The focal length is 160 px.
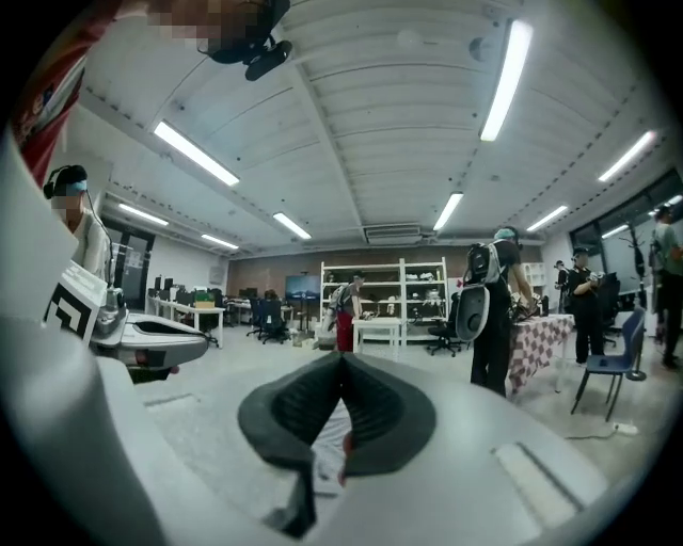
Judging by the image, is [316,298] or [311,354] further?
[316,298]

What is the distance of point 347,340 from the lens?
2297mm

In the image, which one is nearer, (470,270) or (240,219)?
(470,270)

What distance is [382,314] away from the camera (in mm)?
3770

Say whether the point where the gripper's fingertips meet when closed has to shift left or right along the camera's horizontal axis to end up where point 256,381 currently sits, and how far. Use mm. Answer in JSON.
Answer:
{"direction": "left", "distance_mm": 1050}

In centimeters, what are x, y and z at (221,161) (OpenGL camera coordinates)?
(-182.3, 167.7, -176.7)

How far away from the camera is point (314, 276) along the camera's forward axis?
4.606 metres

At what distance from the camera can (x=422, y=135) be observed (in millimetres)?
1465

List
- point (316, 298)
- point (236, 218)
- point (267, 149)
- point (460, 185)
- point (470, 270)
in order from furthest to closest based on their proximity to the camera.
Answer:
1. point (316, 298)
2. point (236, 218)
3. point (460, 185)
4. point (267, 149)
5. point (470, 270)

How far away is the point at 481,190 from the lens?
214.2 cm

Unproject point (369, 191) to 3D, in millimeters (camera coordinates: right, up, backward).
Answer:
(480, 1468, -2673)

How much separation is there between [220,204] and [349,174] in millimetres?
2781

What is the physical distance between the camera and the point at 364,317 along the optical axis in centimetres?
219.6

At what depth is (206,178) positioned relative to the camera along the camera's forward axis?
6.338ft

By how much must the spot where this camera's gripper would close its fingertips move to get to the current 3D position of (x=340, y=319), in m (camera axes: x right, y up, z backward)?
(-0.024, -0.645, -2.246)

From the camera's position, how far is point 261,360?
227.4 centimetres

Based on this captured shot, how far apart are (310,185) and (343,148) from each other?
919 millimetres

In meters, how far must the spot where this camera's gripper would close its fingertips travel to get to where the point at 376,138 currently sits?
2.307

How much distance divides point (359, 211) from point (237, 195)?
8.260 feet

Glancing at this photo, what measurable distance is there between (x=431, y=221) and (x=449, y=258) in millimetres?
1153

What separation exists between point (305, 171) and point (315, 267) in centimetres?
300.3

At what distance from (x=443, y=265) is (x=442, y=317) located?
1.213 meters

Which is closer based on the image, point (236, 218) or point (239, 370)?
point (239, 370)

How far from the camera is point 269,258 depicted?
5.411 meters

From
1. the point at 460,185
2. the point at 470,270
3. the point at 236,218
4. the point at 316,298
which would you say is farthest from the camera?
the point at 316,298

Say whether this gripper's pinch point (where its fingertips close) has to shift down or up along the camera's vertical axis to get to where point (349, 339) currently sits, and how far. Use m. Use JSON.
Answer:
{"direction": "down", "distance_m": 0.949}

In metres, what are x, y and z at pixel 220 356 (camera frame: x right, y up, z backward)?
(-2.090, -1.429, -2.153)
